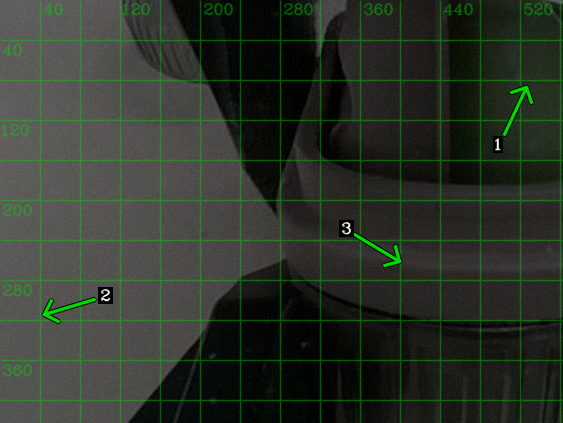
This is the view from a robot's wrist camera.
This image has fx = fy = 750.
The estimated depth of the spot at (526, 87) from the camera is 7.1 centimetres.
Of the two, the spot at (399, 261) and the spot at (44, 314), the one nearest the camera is the spot at (399, 261).
